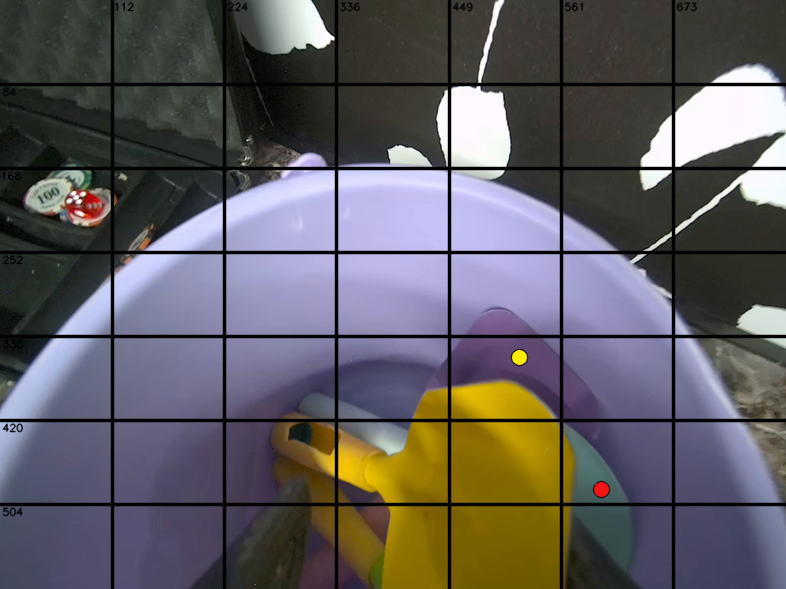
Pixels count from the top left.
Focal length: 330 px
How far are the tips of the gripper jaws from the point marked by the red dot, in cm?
8

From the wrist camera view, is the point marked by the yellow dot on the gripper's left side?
no

